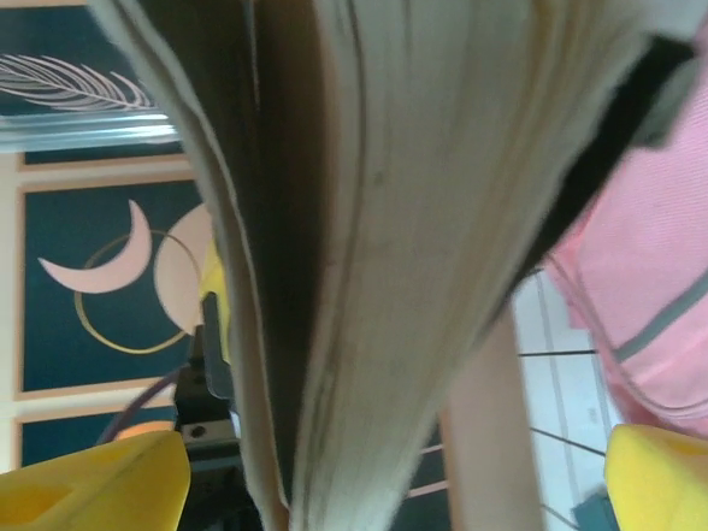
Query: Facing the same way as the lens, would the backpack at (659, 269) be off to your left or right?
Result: right
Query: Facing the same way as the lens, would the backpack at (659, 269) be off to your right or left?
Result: right
